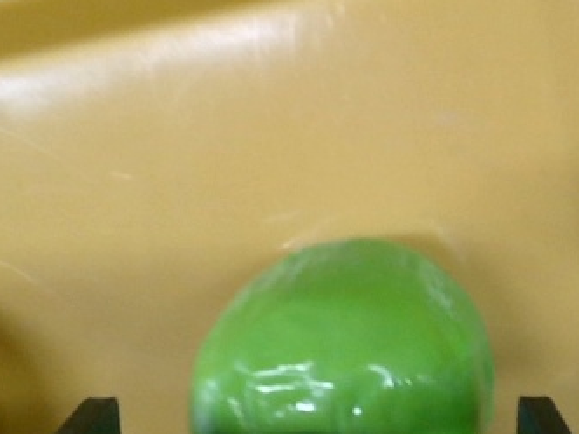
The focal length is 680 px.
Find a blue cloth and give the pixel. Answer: Not in frame
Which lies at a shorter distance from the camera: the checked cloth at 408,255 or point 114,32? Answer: No checked cloth visible
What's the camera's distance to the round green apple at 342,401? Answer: 141 mm
